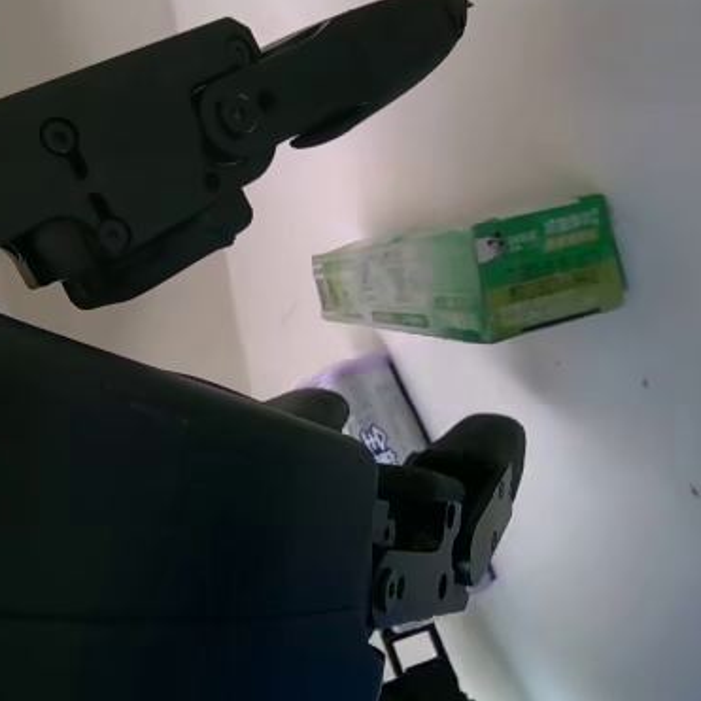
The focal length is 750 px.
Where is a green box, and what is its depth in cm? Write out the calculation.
Location: (494, 280)
Opposite edges: (458, 225), (481, 340)
Size in pixels = sqrt((481 - 458)^2 + (340 - 225)^2) = 117 px
Physical size: about 2.5 cm
Depth = focal length * physical size / size in pixels = 750 * 2.5 / 117 = 16.0 cm
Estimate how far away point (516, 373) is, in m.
0.241
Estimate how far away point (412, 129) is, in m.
0.255
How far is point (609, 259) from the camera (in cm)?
16.7
